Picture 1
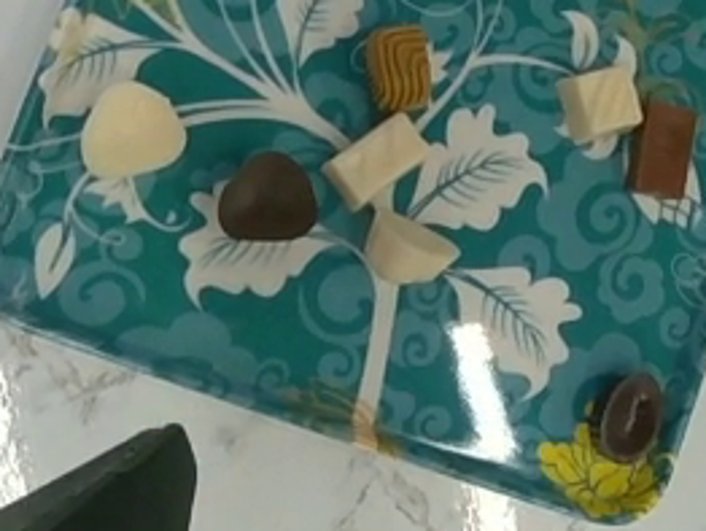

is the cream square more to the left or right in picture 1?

Right.

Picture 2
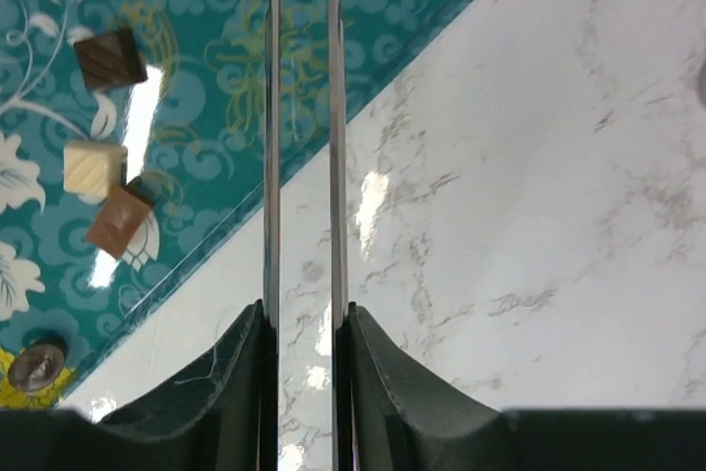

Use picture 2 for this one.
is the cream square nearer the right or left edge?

Left.

